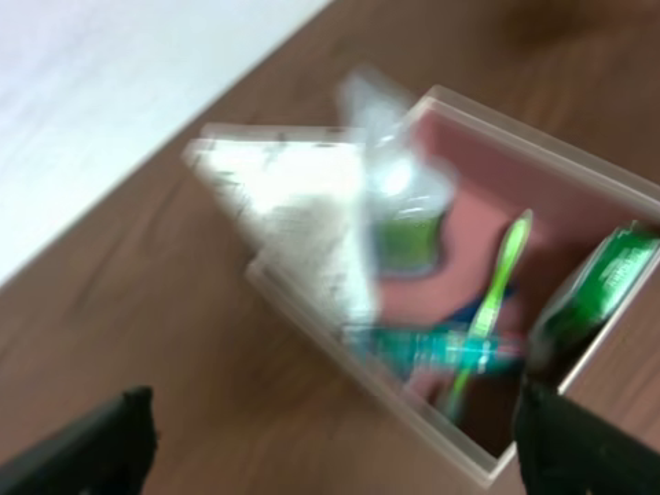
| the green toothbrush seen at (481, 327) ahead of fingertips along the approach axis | 8.0in. |
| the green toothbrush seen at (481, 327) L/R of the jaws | Right. |
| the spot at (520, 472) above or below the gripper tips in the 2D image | Below. |
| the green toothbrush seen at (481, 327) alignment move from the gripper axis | 4.6in right, then 5.1in down. |
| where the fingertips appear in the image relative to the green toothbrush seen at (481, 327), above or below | Below. |
